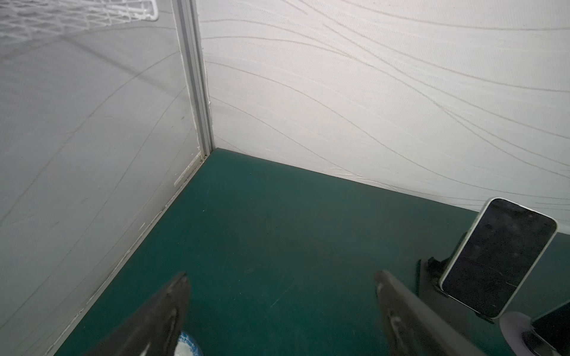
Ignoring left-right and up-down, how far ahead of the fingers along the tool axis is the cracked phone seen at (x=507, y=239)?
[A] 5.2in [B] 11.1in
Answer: [A]
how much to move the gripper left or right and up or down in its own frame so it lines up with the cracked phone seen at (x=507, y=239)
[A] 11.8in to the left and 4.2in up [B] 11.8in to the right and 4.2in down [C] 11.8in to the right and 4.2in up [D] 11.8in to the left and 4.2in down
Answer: [B]
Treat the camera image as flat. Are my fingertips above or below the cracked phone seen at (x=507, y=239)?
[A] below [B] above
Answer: [A]
